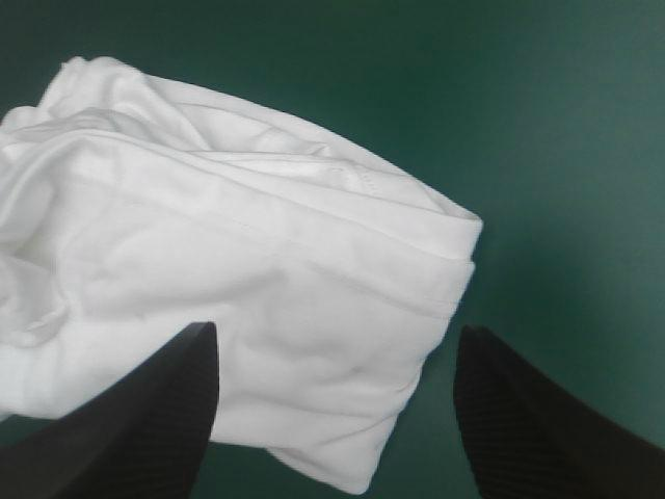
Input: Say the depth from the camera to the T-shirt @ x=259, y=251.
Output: 20.6 cm.
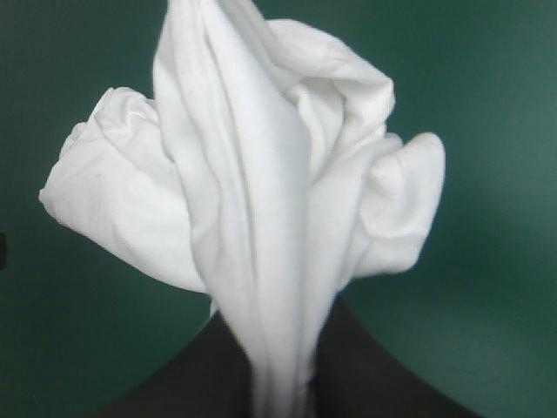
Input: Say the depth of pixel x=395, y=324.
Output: 26.6 cm.
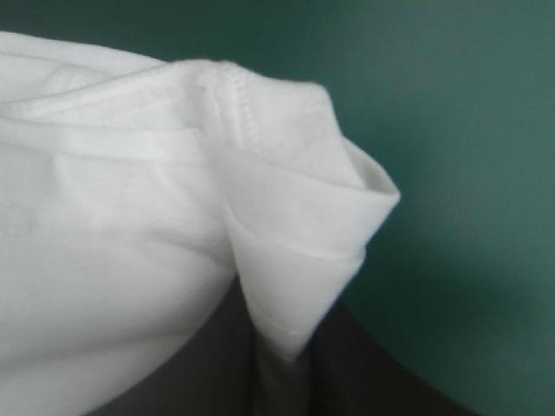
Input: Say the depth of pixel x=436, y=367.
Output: 11.9 cm.
